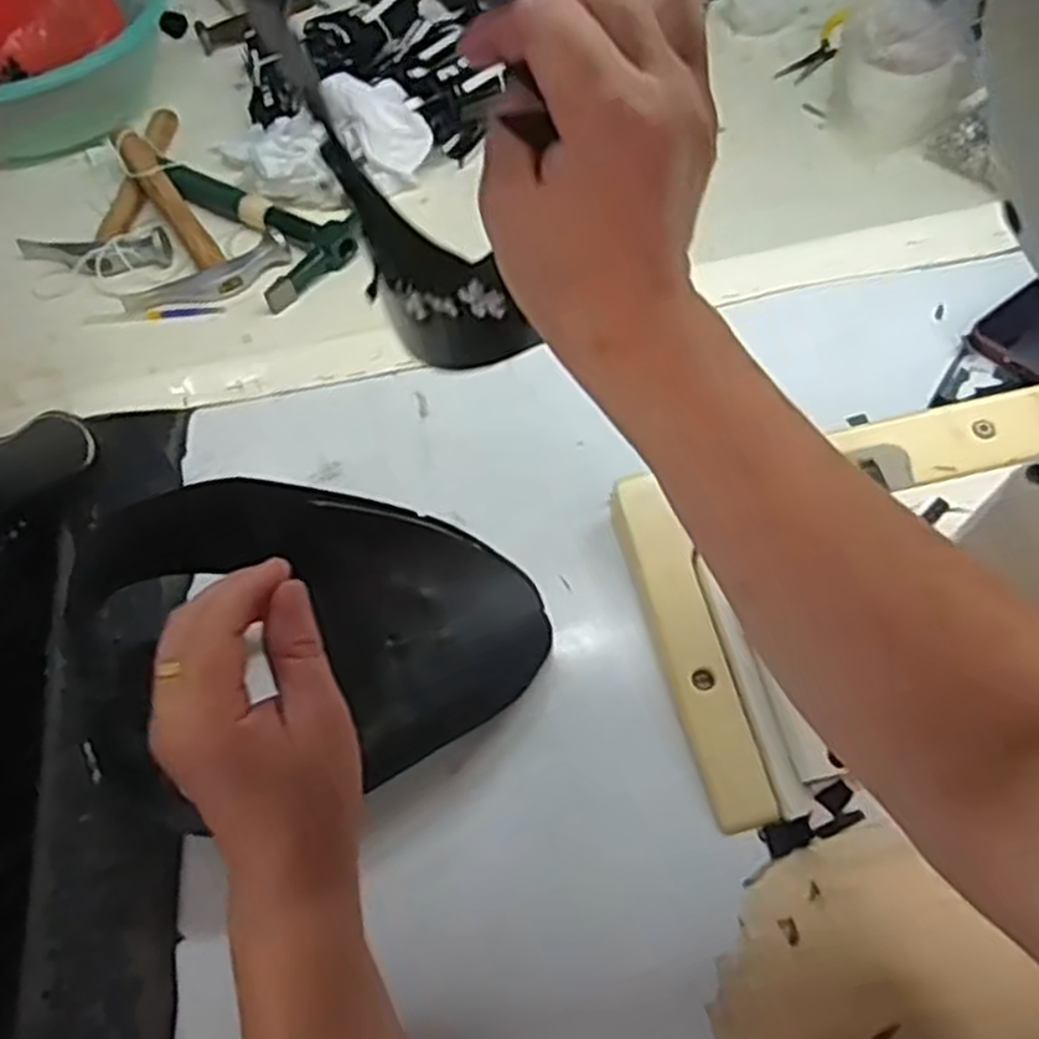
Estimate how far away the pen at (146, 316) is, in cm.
78.5
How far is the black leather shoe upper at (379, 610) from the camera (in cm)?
46.1
